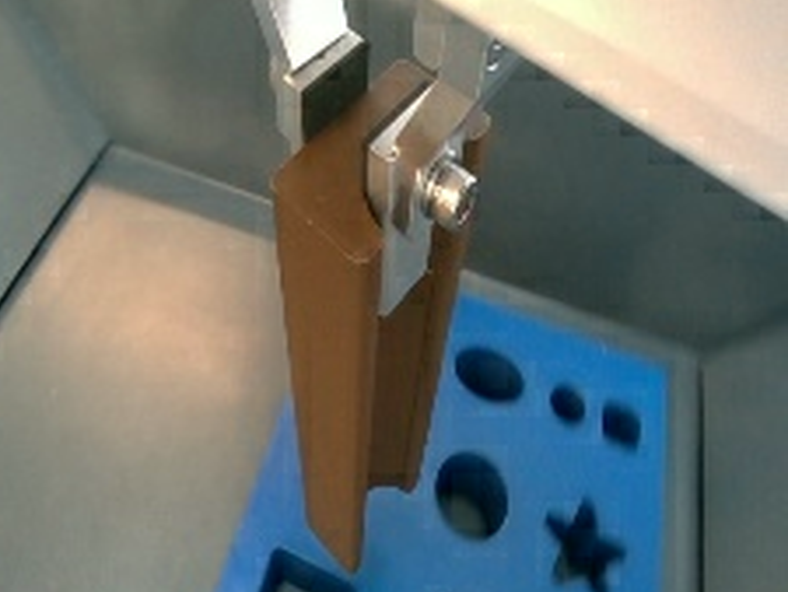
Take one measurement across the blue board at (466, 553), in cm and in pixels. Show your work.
Physical span ≈ 24.0 cm
Opposite edges: (235, 546), (659, 559)
Span in pixels = √((659 − 235)² + (559 − 546)²) = 424 px
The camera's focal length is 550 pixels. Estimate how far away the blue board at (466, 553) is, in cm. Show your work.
Depth = focal length × physical span ÷ span in pixels = 550 × 24.0 ÷ 424 = 31.1 cm
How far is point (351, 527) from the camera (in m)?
0.19
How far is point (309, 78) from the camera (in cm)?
12.2
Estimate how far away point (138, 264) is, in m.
0.46
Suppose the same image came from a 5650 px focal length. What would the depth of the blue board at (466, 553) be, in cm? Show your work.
Depth = focal length × physical span ÷ span in pixels = 5650 × 24.0 ÷ 424 = 319.8 cm
